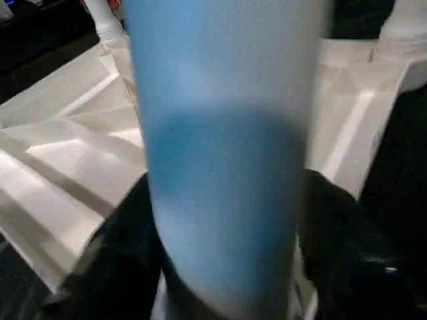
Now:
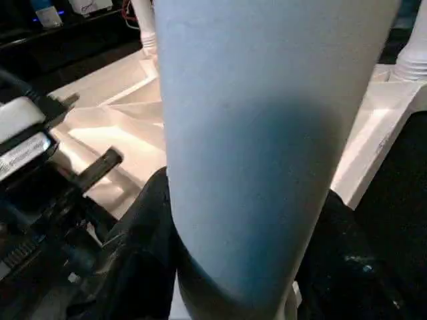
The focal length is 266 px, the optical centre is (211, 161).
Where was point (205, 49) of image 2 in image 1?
out of view
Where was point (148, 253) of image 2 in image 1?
on the gripper
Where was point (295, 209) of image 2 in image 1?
on the gripper
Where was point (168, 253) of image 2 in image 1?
on the gripper
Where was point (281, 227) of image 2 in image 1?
on the gripper
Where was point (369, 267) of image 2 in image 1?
on the gripper
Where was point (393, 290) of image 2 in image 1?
on the gripper
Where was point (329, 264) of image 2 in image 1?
on the gripper
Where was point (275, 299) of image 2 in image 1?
on the gripper
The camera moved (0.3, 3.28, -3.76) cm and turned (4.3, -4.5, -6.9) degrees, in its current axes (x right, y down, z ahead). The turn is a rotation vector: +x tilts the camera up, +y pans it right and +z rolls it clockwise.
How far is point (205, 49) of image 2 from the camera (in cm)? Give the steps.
Match in image 1: out of view, so can't triangulate
Depth by eye ≈ 4.3 cm
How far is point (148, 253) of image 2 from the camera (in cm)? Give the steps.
Match in image 1: it moves with the camera, so can't triangulate
Depth by eye ≈ 6.1 cm
